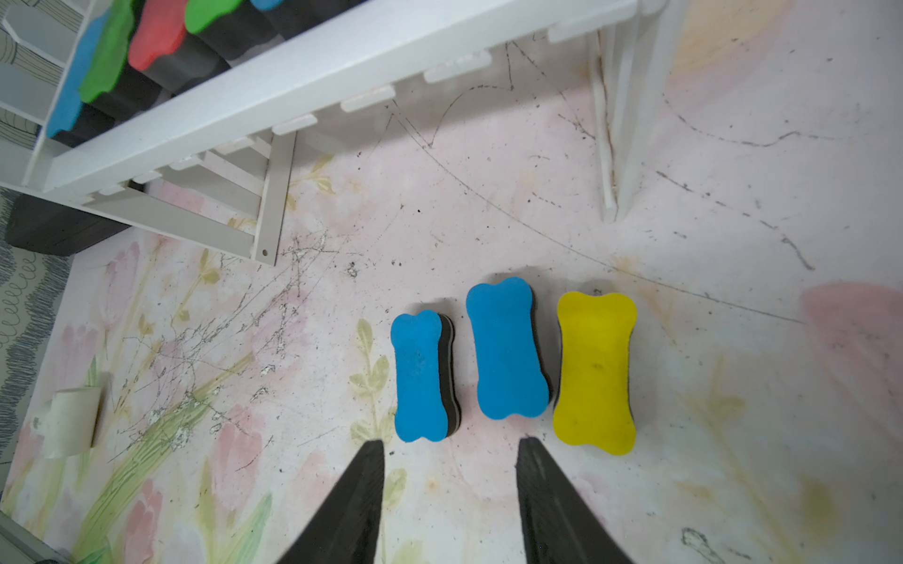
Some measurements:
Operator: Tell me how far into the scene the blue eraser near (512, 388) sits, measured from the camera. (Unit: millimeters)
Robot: Roughly 169 mm.
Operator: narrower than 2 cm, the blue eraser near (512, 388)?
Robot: No
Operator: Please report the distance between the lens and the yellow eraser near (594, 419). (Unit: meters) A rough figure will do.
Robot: About 0.15 m.
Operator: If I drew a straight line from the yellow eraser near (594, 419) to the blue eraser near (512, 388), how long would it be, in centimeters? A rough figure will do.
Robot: It comes to 4 cm.
